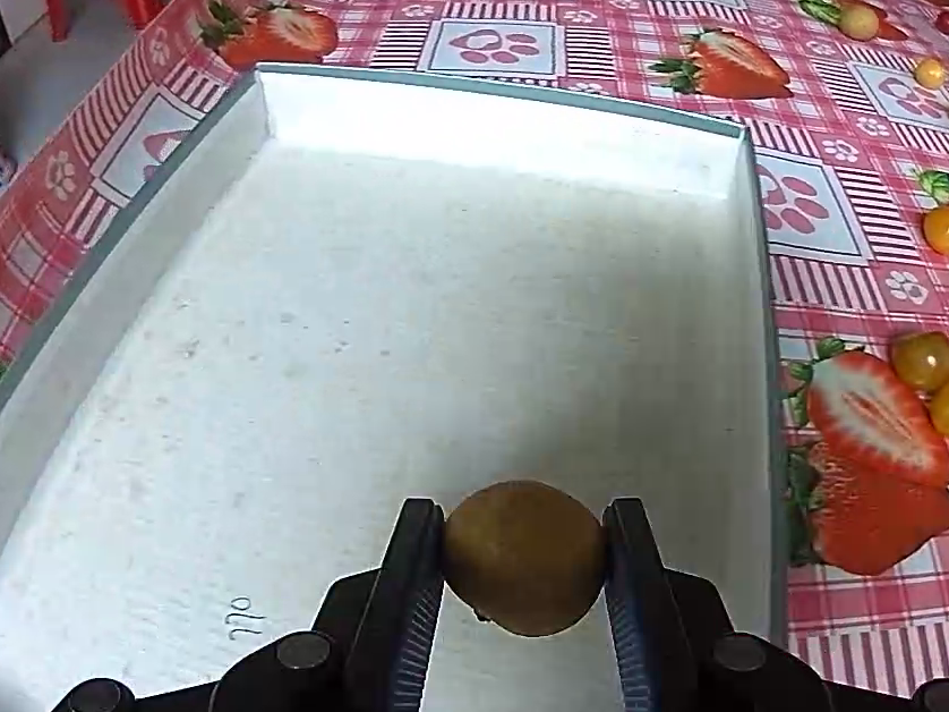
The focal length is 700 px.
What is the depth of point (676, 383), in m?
0.21
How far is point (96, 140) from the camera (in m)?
0.24
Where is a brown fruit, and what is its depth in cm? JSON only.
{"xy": [526, 558], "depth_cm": 10.7}
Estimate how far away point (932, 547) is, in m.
0.18
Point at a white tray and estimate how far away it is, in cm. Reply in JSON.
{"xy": [752, 269], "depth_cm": 21.2}
